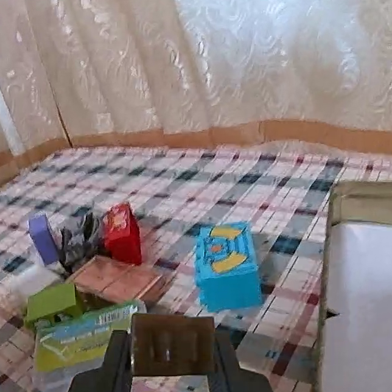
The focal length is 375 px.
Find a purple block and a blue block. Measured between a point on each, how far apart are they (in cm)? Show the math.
Purple block: at (41, 238), depth ≈ 34.5 cm
Blue block: at (228, 269), depth ≈ 24.3 cm
Gap in the image plane ≈ 16.2 cm
Depth gap = 34.5 - 24.3 = 10.2 cm
Total distance = √(gap in the image plane² + depth gap²) = √(16.2² + 10.2²) = 19.1 cm
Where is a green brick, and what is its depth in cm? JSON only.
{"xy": [52, 304], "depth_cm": 25.5}
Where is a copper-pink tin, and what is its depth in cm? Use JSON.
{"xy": [120, 278], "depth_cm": 28.8}
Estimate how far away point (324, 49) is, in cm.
35.2
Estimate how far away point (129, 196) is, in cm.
45.0
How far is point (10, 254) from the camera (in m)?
0.40
